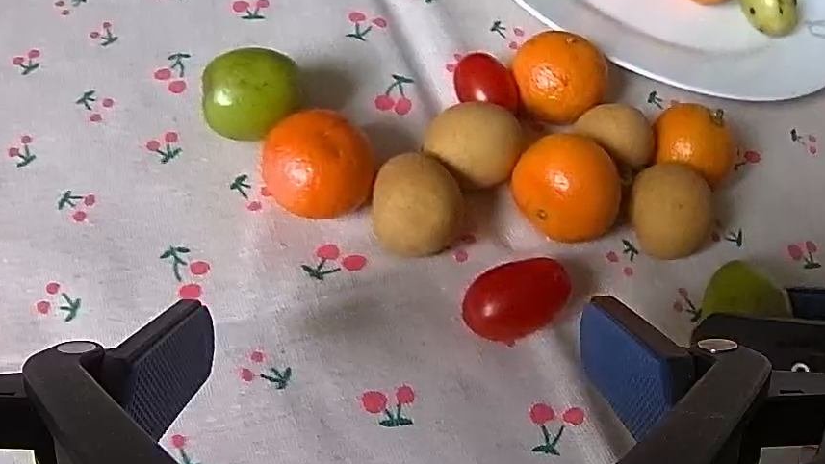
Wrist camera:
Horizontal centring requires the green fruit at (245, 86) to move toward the right.
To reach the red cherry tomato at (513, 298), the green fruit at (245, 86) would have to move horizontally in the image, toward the right.
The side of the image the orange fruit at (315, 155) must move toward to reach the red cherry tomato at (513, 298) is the right.
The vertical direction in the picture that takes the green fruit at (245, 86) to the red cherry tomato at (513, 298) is down.
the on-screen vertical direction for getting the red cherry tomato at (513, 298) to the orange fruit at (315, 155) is up
